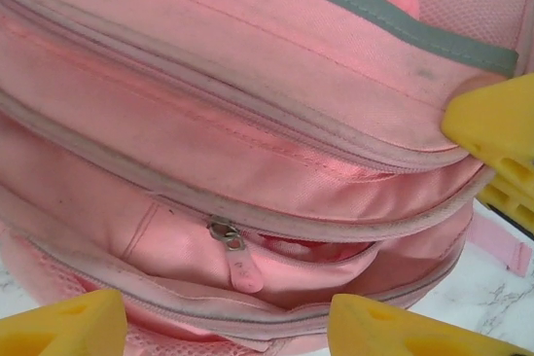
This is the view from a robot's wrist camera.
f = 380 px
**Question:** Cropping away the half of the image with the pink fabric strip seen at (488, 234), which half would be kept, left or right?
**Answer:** Left

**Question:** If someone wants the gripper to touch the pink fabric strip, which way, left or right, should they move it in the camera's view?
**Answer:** Right

